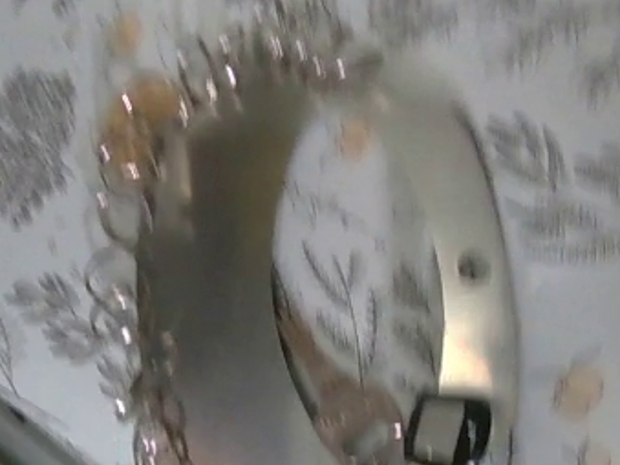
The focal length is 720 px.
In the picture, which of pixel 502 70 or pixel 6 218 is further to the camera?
pixel 6 218

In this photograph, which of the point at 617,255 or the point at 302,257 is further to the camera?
the point at 302,257

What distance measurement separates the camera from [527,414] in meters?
0.204

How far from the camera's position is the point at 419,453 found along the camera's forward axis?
8.04 inches

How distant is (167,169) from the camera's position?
250 mm

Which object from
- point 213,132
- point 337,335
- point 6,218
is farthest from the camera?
point 6,218

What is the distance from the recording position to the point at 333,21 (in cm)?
23.9

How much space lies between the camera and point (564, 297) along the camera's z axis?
20.6 cm

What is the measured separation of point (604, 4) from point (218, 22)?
0.403 ft

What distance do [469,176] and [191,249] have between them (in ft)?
0.307

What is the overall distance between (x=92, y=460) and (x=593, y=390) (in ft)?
0.535

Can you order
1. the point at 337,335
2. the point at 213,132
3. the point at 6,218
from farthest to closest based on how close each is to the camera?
the point at 6,218 → the point at 213,132 → the point at 337,335

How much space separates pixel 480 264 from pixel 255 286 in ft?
0.231

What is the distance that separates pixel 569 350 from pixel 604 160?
5.4 cm

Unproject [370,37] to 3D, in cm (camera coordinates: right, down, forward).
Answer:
(1.9, -6.3, 23.4)

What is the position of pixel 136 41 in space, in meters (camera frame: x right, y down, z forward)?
(-0.065, -0.071, 0.262)

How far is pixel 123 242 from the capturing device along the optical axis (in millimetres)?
252

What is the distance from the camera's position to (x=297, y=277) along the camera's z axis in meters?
0.230

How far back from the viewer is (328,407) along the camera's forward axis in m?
0.221

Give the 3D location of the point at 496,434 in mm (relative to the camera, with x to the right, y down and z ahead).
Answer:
(52, 57, 206)

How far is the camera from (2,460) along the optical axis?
264 millimetres

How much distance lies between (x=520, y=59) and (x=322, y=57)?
61 millimetres

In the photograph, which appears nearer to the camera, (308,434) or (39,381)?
(308,434)
